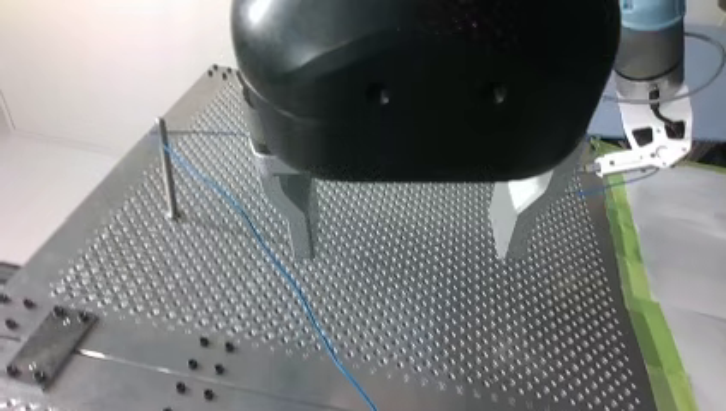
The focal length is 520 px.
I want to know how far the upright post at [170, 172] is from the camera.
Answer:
Seen from the camera, the upright post at [170, 172] lies at a depth of 702 millimetres.
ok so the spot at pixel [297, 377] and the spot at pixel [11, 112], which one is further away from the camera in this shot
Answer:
Of the spot at pixel [297, 377] and the spot at pixel [11, 112], the camera is farther from the spot at pixel [11, 112].
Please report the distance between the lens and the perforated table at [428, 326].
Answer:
The range from the camera to the perforated table at [428, 326] is 659 millimetres.
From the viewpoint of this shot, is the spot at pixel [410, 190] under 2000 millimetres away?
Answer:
Yes.
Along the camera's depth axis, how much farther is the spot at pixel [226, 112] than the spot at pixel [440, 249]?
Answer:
Measured from the camera, the spot at pixel [226, 112] sits behind the spot at pixel [440, 249] by 212 millimetres.
